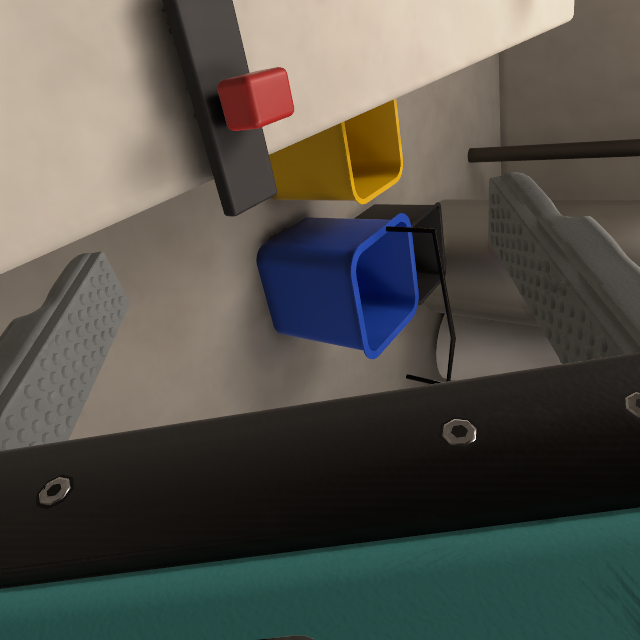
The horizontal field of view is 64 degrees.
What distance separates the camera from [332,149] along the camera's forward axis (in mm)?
1352

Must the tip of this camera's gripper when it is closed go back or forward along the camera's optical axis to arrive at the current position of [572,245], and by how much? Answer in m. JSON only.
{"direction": "back", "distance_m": 0.045}

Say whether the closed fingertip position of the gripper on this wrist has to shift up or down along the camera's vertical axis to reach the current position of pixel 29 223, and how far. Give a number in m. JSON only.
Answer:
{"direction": "up", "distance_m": 0.028}

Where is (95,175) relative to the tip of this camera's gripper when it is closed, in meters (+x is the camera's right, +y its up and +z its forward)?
(-0.121, 0.060, 0.141)

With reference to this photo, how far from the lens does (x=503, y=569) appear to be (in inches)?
1.82

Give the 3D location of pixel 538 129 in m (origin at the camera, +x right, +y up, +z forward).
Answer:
(1.305, 1.138, 3.061)

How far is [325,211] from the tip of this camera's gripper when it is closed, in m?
1.71

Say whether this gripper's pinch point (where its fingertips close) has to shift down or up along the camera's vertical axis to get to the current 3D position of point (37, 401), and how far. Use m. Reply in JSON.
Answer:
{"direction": "down", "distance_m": 0.040}

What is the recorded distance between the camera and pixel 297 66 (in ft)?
1.37

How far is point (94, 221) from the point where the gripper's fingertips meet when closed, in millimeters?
195

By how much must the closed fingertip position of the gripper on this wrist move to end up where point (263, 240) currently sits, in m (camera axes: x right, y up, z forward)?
(-0.168, 0.224, 1.433)

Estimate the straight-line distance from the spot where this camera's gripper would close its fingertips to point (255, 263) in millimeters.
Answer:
1439

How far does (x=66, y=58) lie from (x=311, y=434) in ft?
0.95

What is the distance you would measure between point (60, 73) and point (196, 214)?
111.7 cm

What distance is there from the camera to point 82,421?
1177 mm

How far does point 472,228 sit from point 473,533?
2217mm

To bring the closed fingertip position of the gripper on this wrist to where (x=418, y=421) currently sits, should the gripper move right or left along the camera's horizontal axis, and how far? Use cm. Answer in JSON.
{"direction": "right", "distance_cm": 1.9}

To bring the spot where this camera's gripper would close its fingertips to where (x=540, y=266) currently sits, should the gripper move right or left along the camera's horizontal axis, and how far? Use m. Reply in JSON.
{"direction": "right", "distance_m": 0.055}

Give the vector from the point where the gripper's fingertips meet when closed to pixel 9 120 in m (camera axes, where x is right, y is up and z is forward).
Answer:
(-0.146, 0.076, 0.102)

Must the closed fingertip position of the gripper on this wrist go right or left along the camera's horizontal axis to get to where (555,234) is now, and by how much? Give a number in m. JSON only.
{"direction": "right", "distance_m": 0.057}
